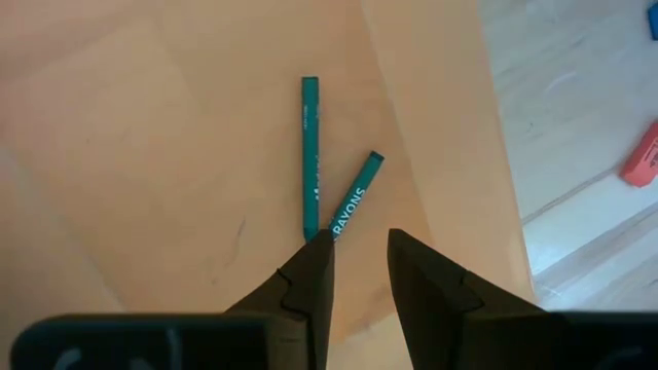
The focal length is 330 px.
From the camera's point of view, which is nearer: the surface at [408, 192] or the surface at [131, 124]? The surface at [131, 124].
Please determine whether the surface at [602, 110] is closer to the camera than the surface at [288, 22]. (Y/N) N.
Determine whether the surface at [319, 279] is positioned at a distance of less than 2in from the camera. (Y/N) N.
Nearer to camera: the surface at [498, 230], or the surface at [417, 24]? The surface at [417, 24].
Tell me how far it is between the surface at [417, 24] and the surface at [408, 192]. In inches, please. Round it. 3in.
